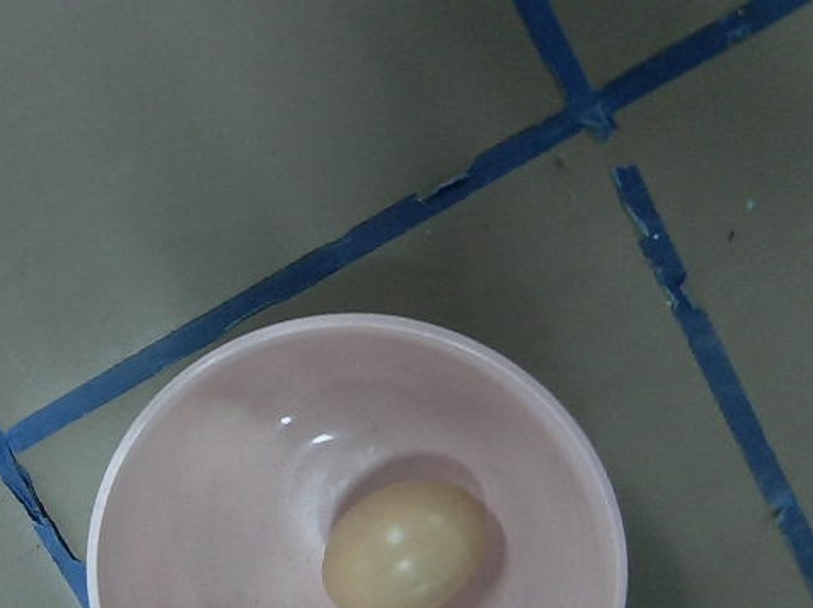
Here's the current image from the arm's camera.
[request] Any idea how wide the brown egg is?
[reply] 5.9 centimetres
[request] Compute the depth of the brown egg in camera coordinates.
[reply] 25.1 centimetres
